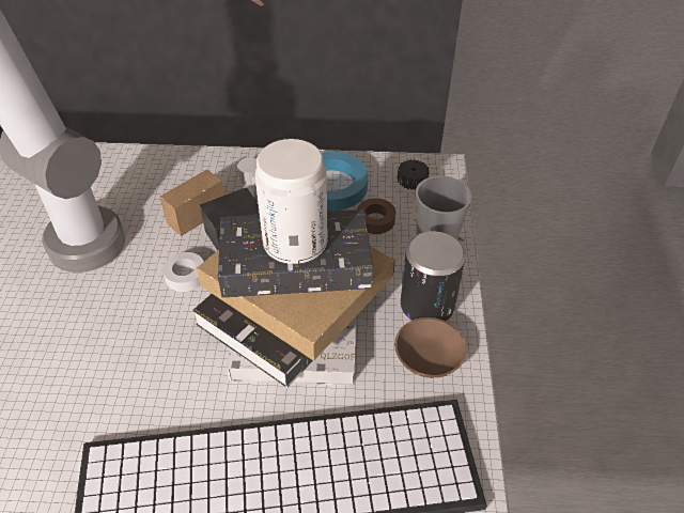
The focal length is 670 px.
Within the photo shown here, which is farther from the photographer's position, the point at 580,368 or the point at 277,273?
the point at 580,368

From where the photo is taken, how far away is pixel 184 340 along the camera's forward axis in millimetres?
870

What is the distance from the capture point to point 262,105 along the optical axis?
4.915ft

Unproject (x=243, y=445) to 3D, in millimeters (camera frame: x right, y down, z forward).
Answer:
(-112, 213, 758)

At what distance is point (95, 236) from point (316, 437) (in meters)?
0.433

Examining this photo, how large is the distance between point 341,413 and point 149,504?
9.12 inches

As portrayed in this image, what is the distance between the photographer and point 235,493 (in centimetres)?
71.9

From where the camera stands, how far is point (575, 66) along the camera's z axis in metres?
2.726

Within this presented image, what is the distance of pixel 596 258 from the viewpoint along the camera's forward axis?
2021mm

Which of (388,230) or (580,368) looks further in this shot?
(580,368)

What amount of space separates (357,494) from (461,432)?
141mm

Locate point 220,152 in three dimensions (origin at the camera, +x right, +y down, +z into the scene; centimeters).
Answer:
(-20.4, -17.5, 112.8)

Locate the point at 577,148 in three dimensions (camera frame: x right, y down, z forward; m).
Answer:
(0.834, -0.384, 2.374)

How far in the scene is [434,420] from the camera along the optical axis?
779 millimetres

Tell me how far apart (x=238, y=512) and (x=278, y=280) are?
0.837 ft

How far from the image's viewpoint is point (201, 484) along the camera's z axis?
723 mm

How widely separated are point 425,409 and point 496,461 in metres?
0.096

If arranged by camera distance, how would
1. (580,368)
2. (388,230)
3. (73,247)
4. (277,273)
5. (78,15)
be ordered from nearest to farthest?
1. (277,273)
2. (73,247)
3. (388,230)
4. (78,15)
5. (580,368)

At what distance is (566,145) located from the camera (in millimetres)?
2382

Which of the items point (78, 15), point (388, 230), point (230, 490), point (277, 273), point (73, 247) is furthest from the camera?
point (78, 15)

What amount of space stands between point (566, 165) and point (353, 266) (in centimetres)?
174.2

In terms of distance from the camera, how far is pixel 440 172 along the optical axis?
1.092 metres
